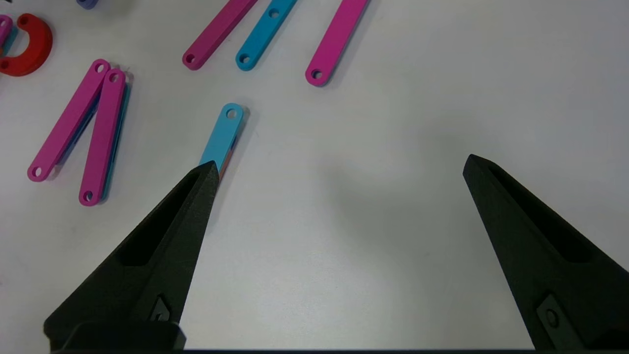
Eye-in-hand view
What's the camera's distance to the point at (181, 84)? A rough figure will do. 299 millimeters
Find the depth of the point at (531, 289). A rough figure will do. 83 millimeters
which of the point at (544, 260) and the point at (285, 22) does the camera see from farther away the point at (285, 22)
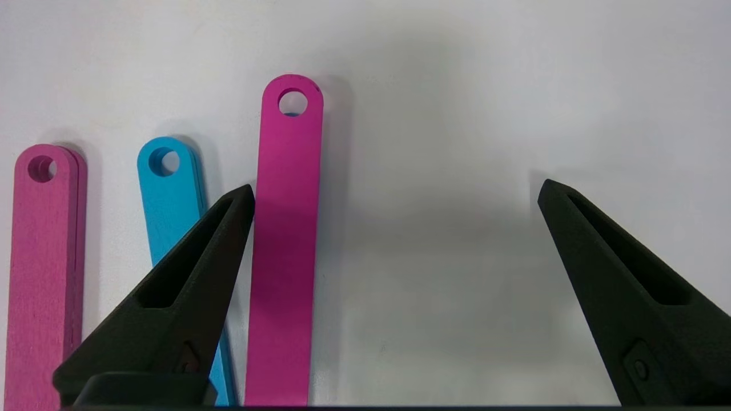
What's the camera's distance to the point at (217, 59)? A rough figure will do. 132 millimeters
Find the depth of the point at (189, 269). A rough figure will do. 94 millimeters
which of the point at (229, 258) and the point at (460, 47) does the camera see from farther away the point at (460, 47)
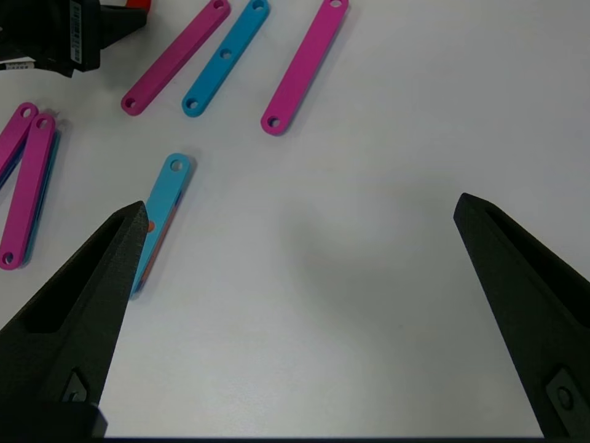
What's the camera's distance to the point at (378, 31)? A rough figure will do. 326 millimeters
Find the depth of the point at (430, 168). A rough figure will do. 296 millimeters
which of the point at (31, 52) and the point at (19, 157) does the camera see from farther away the point at (19, 157)
